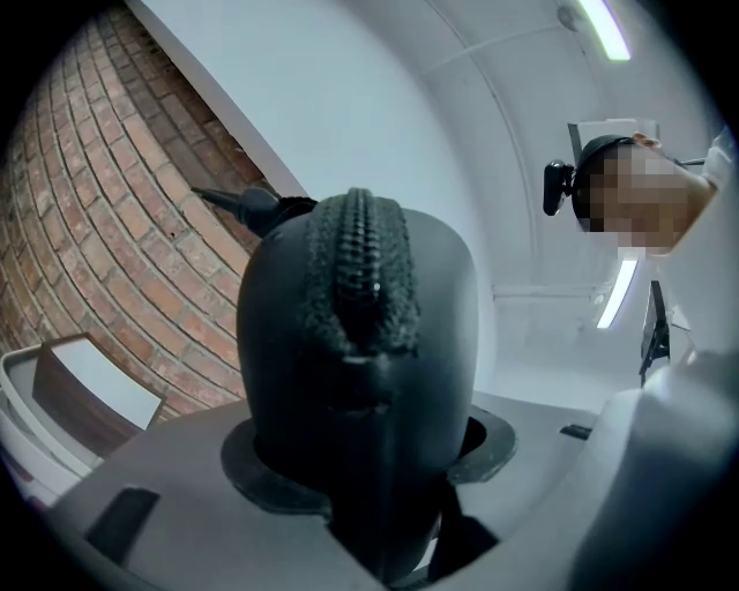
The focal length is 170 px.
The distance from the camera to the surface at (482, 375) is 1.592 m.
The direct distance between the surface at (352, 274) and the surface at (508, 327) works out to 2.860 m.
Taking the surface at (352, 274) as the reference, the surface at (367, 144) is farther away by 0.375 m.
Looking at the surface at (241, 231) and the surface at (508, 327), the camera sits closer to the surface at (241, 231).
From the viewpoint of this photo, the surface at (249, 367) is 0.050 m away.
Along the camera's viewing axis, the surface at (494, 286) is 1.745 m out.
